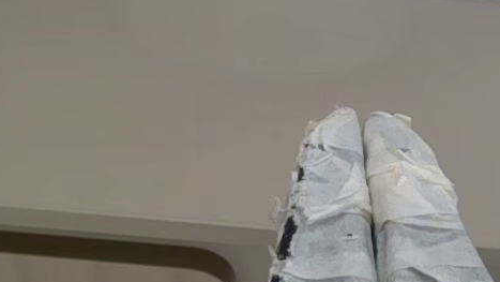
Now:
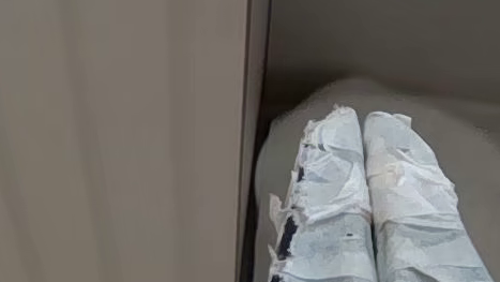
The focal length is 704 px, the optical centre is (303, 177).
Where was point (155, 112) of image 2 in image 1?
out of view
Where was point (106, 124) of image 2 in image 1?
out of view
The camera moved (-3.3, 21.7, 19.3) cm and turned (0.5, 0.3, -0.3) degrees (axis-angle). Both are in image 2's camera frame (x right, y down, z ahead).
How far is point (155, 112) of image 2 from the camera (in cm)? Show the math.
Same point in image 1: out of view, so can't triangulate
Depth by eye ~ 31.4 cm
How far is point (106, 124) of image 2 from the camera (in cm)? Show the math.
Same point in image 1: out of view, so can't triangulate
Depth by eye ~ 32.0 cm
